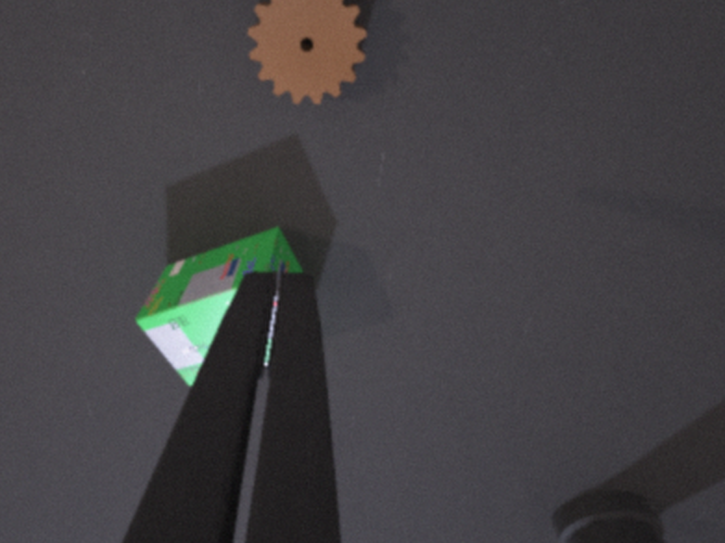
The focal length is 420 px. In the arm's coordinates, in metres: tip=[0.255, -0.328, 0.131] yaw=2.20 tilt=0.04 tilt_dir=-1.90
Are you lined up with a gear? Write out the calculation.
Gear: pixel (306, 21)
Spot straight below the gripper: (308, 128)
Offset right in the image ≈ 0.000 m
Offset up in the image ≈ 0.053 m
Image right, in the arm's axes = (cos(yaw), sin(yaw)) = (cos(2.20), sin(2.20)) = (-0.589, 0.808)
Image up, in the arm's axes = (-sin(yaw), cos(yaw)) = (-0.808, -0.589)
Move = offset right × image right + offset up × image up = 0.000 × (-0.589, 0.808) + 0.053 × (-0.808, -0.589) = (-0.043, -0.031) m
Goal = tip + move = (0.255, -0.328) + (-0.043, -0.031) = (0.212, -0.359) m
Length of the move = √((-0.043)² + (-0.031)²) = 0.053 m
Lined up (within 0.02 m)? 0.053 ≥ 0.02, so no
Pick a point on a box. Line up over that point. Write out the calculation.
Box: pixel (206, 295)
Spot straight below the gripper: (308, 128)
Offset right in the image ≈ -0.049 m
Offset up in the image ≈ -0.076 m
Image right, in the arm's axes = (cos(yaw), sin(yaw)) = (cos(2.20), sin(2.20)) = (-0.589, 0.808)
Image up, in the arm's axes = (-sin(yaw), cos(yaw)) = (-0.808, -0.589)
Move = offset right × image right + offset up × image up = -0.049 × (-0.589, 0.808) + (-0.076) × (-0.808, -0.589) = (0.090, 0.005) m
Goal = tip + move = (0.255, -0.328) + (0.090, 0.005) = (0.345, -0.323) m
Length of the move = √(0.090² + 0.005²) = 0.090 m
Lined up before the move (within 0.02 m)? 0.090 ≥ 0.02, so no
